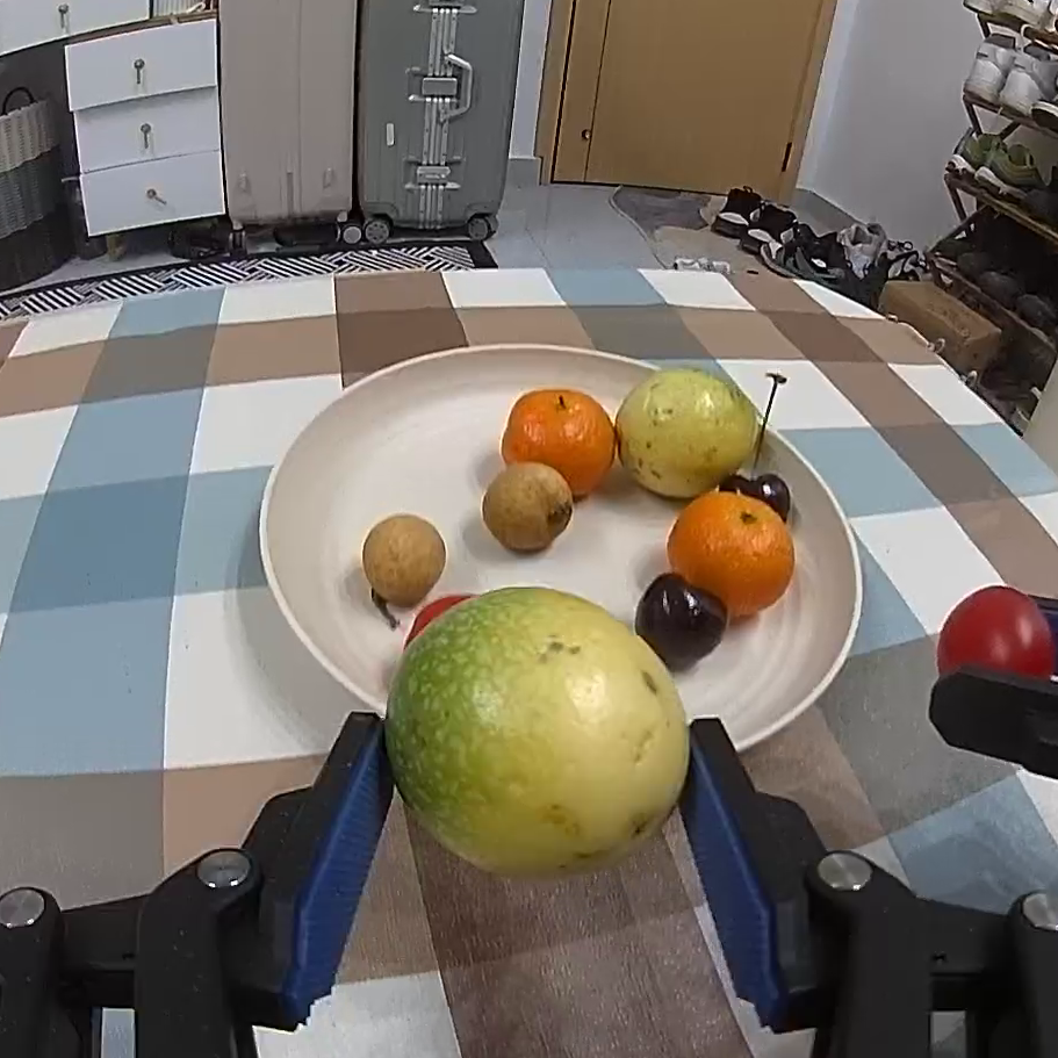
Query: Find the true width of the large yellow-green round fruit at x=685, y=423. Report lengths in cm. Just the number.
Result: 5.5
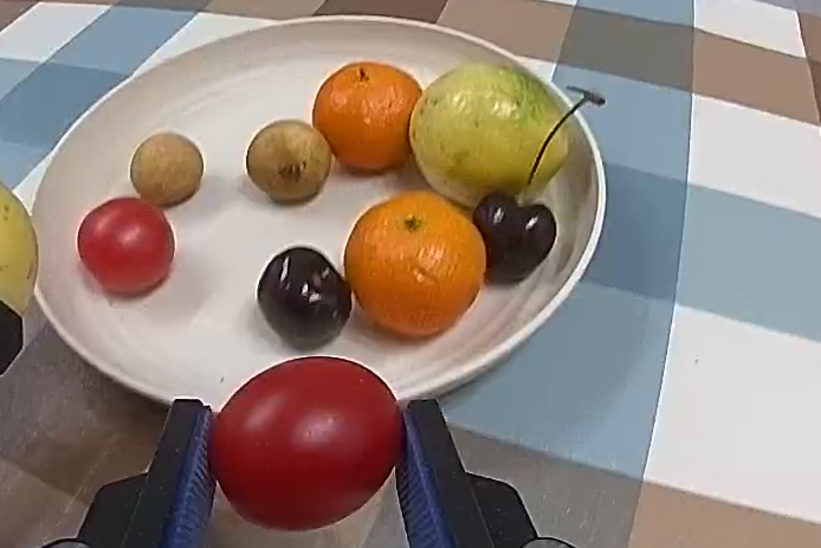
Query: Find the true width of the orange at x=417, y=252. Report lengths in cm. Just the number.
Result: 4.3
